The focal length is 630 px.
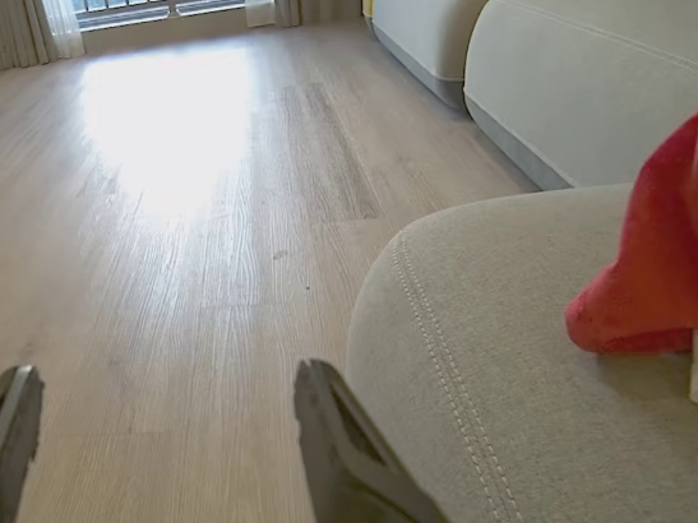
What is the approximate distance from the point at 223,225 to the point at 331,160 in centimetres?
40.5

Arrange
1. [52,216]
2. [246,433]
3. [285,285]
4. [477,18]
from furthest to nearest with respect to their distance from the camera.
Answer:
[477,18]
[52,216]
[285,285]
[246,433]

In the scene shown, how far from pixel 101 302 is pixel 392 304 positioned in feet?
2.463

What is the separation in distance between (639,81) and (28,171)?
1497 mm

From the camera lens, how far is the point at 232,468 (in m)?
0.743

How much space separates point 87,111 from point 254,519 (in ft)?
6.568

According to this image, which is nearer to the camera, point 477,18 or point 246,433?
point 246,433

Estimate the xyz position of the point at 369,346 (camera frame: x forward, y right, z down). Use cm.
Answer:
(50.1, 1.4, 6.5)

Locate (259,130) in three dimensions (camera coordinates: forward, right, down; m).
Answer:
(1.894, -0.260, -0.385)

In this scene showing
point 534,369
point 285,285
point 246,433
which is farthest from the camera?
point 285,285

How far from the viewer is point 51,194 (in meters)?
1.543

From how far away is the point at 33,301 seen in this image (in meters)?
1.083

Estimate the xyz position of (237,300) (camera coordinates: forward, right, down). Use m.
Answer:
(1.075, -0.184, 0.068)

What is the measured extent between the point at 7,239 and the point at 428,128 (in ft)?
3.663

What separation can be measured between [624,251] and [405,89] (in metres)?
1.911

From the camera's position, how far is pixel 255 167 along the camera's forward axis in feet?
5.315

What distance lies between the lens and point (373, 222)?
4.323ft

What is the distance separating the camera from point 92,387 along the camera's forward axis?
0.867 m

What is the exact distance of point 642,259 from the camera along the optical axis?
0.994 ft

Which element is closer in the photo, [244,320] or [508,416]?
[508,416]

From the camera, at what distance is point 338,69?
8.152 ft

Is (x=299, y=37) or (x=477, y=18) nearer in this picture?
(x=477, y=18)

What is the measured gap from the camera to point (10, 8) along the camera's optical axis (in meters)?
3.112
